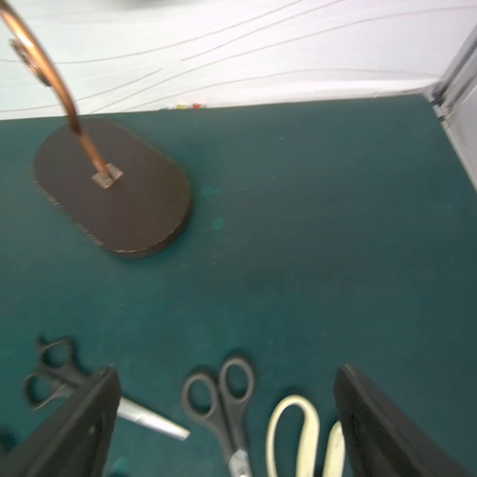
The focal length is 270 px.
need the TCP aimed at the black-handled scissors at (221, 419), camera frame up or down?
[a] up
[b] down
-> b
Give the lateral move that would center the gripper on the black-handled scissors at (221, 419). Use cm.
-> 0.6 centimetres right.
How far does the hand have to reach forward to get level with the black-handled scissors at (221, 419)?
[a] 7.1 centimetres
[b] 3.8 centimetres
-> a
